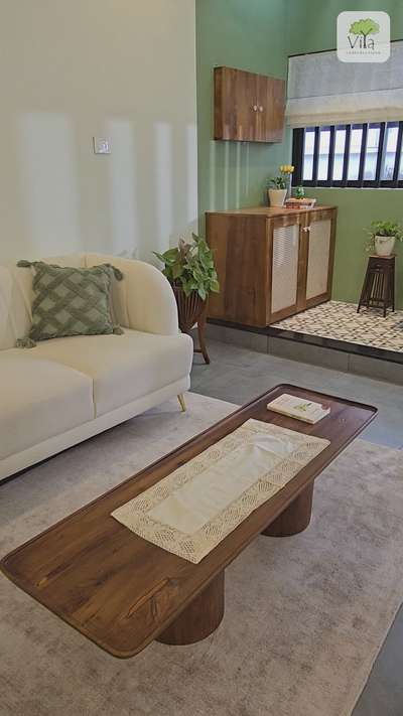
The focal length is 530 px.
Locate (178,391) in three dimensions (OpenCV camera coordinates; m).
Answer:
(-0.13, 0.18, 2.96)

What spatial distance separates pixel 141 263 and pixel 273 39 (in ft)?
9.13

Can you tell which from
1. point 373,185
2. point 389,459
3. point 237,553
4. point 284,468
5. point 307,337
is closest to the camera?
point 237,553

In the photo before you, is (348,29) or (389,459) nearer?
(389,459)

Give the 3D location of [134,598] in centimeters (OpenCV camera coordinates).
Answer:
(-15, 54, 120)

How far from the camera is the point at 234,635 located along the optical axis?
1566mm

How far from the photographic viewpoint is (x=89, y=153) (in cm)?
328

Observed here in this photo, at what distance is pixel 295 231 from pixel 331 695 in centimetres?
359

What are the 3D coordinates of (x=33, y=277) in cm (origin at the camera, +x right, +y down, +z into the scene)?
(-91, -44, 291)

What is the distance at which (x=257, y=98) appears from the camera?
4.38m

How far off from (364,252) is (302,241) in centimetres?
72

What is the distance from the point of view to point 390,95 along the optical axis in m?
4.30

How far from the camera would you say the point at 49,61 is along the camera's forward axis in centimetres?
295

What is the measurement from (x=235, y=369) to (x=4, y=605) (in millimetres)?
2325

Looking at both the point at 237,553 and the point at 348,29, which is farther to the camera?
the point at 348,29

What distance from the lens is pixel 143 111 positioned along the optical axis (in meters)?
3.54

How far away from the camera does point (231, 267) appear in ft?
14.1

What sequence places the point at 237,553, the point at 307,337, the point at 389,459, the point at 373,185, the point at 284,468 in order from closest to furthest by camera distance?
1. the point at 237,553
2. the point at 284,468
3. the point at 389,459
4. the point at 307,337
5. the point at 373,185

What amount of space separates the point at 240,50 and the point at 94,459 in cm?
347

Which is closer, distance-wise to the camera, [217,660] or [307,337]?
[217,660]

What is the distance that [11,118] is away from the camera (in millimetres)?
2848

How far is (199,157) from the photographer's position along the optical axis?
4.14 metres

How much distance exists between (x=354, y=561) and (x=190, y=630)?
0.66 meters
